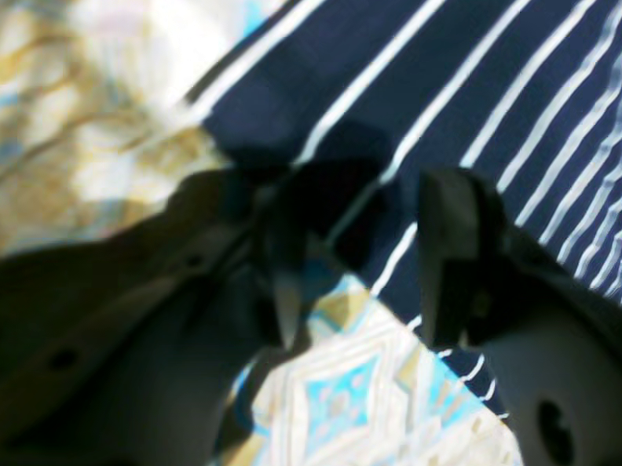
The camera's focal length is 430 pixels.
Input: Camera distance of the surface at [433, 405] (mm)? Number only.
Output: 173
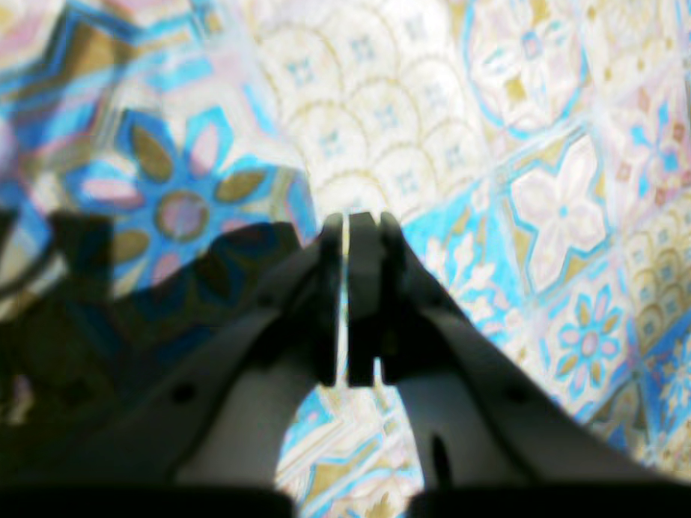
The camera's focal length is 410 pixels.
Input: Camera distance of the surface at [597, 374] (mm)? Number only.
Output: 254
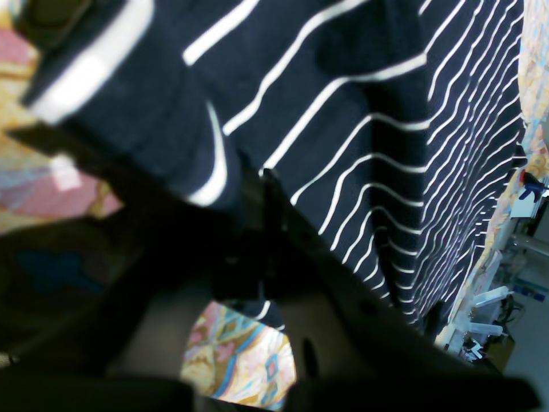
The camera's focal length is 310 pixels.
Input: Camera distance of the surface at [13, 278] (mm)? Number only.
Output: 72
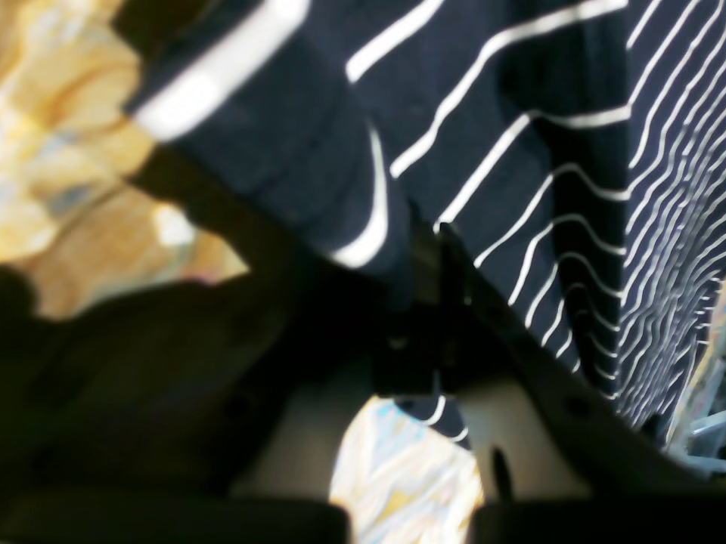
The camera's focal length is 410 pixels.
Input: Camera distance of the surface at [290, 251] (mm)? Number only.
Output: 96
